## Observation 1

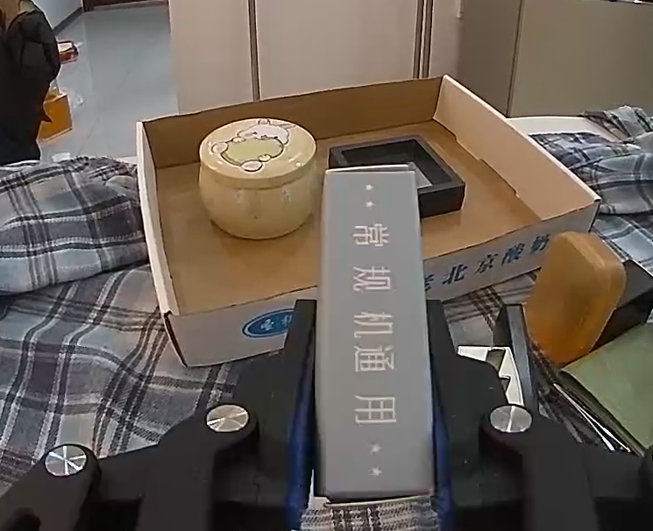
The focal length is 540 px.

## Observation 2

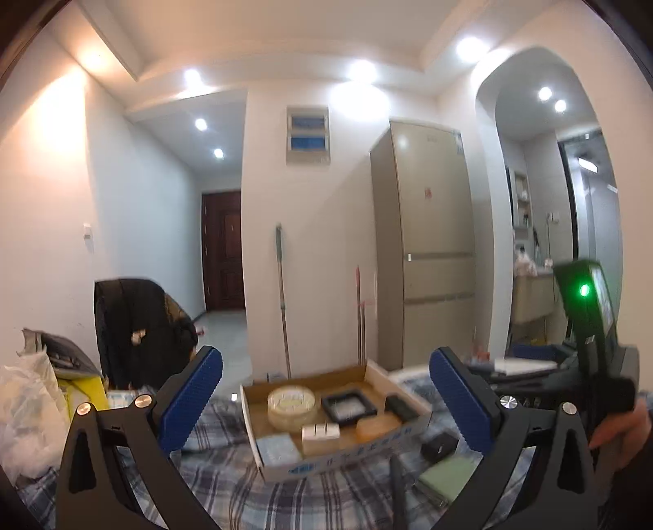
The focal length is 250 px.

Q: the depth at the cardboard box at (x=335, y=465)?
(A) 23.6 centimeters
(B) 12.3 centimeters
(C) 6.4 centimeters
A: A
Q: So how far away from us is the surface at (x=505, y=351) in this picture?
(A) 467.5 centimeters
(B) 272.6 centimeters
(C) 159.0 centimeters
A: C
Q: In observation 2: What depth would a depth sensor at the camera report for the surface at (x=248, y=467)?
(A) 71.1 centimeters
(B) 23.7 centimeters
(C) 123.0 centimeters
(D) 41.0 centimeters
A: B
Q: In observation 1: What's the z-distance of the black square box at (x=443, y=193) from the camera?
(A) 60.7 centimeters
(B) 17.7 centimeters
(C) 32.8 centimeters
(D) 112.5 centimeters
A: C
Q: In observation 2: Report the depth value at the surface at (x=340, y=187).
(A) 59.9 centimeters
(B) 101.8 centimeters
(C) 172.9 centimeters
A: C
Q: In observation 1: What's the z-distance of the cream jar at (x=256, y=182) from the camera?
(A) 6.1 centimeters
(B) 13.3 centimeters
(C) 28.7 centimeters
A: C
